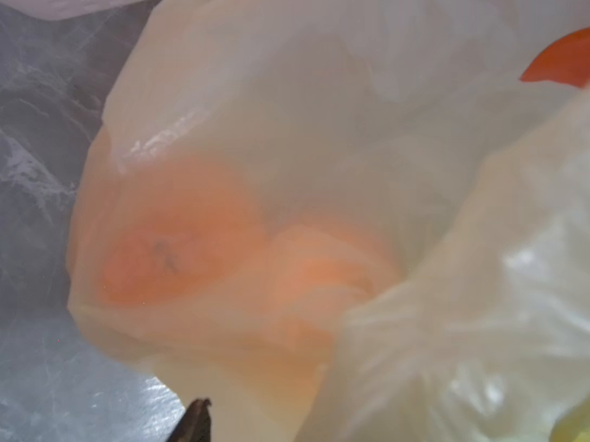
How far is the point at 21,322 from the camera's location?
161 mm

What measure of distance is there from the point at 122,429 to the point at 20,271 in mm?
85

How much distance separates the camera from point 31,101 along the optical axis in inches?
6.31

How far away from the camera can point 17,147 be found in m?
0.159

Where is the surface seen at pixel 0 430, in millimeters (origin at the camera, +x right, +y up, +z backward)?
(-132, -88, -160)

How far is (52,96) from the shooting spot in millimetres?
163

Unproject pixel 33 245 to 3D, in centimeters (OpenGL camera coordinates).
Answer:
(-11.9, -1.1, -16.2)

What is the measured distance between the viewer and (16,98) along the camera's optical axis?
15.8 centimetres

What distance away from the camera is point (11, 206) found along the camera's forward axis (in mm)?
159

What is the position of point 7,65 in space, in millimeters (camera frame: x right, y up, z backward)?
(-129, 65, -157)

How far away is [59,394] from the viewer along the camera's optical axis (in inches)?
6.56

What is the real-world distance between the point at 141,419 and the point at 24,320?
7.0 centimetres

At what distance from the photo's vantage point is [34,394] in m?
0.164

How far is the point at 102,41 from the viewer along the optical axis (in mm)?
168
